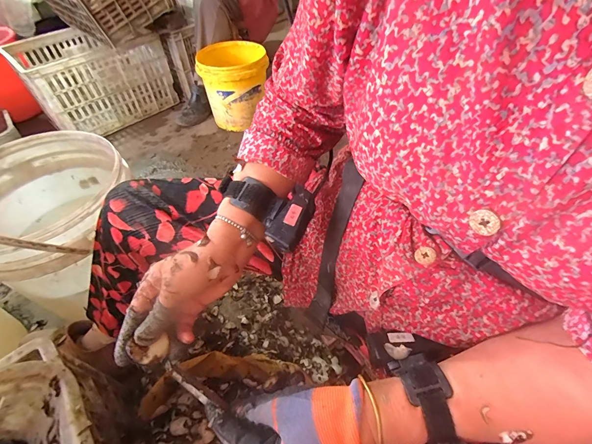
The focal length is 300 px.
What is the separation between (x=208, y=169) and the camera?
1.170 metres

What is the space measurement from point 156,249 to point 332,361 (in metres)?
0.460

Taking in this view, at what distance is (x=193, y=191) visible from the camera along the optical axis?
447 millimetres

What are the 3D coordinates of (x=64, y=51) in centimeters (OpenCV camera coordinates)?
(-104.1, -76.9, 136.3)

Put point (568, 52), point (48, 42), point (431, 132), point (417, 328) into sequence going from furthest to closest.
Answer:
point (48, 42)
point (417, 328)
point (431, 132)
point (568, 52)

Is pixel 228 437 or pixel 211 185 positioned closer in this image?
pixel 228 437

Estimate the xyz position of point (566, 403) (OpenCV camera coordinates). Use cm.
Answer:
(19.1, 12.9, 21.4)

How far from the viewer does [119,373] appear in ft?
2.317

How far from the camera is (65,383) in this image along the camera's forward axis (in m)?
0.354

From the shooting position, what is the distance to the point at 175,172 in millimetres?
1154

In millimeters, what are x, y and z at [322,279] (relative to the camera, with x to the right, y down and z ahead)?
(34, 73, 383)

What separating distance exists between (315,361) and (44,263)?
1.784 feet

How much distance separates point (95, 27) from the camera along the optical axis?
3.404ft

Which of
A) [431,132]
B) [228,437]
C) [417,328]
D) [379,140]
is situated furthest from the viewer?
[417,328]

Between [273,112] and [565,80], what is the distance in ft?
0.810

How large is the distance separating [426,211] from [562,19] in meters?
0.123

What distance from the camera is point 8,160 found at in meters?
0.615

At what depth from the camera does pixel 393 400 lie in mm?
243

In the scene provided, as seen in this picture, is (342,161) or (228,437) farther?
(342,161)

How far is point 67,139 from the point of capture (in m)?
0.638

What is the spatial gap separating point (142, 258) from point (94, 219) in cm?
11.7

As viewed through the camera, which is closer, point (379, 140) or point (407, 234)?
point (379, 140)
